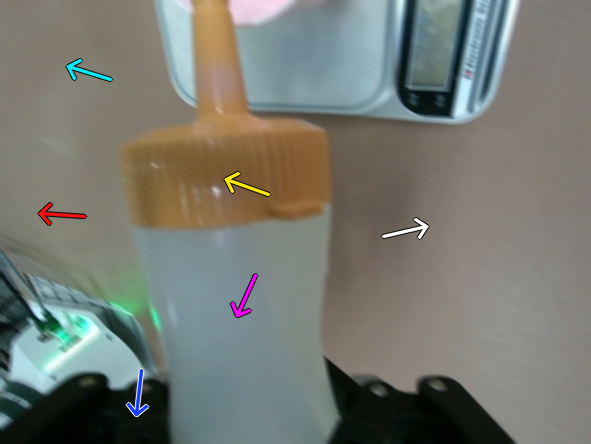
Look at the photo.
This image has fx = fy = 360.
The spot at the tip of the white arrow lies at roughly 10.4 in from the camera.
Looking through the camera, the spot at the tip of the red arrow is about 18.0 in away.
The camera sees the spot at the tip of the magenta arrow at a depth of 3.4 in.
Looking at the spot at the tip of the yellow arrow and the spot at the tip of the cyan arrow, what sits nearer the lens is the spot at the tip of the yellow arrow.
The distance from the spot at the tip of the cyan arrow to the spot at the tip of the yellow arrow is 13.1 in.
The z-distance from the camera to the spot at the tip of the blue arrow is 3.8 in.
